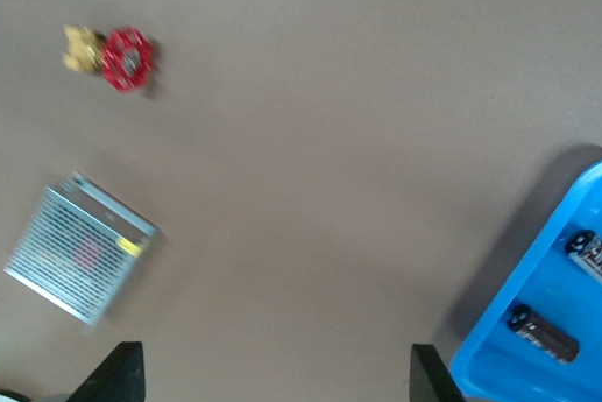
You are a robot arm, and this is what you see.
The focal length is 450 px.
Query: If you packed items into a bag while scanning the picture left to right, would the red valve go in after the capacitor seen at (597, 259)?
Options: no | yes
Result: no
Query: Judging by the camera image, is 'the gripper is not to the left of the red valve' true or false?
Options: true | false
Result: true
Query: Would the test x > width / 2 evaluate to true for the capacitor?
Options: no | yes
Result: yes
